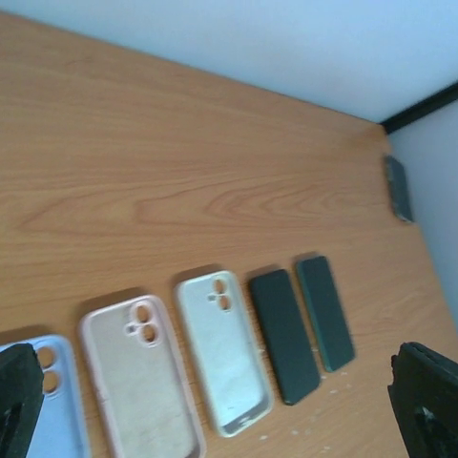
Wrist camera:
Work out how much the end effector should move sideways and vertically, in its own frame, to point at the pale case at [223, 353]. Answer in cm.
right 1.1, then down 20.0

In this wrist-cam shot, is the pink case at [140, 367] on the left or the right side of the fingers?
left

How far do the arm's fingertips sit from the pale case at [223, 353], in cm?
29.7

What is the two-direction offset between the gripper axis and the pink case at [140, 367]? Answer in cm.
left 6.1, then down 16.8

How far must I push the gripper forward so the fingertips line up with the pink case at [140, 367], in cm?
16.7

